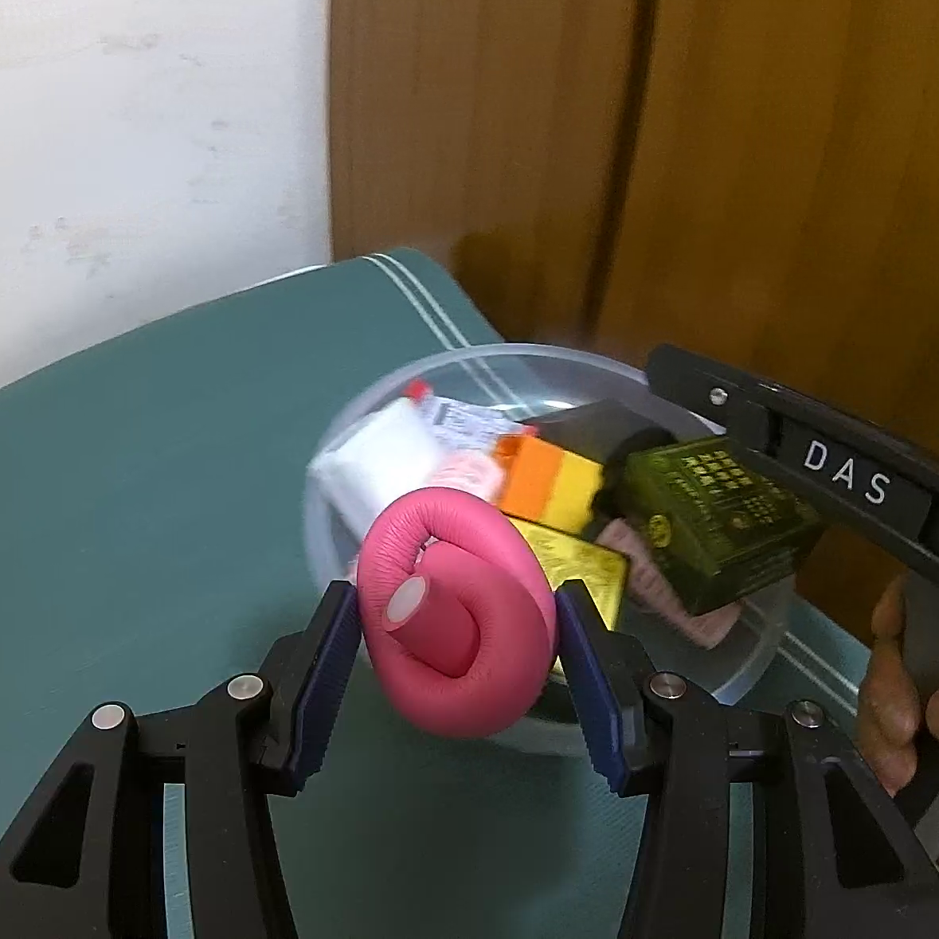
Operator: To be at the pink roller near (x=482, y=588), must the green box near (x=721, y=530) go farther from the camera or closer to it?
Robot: closer
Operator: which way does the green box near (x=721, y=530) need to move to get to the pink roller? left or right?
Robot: left
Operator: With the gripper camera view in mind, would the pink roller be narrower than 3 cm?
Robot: No
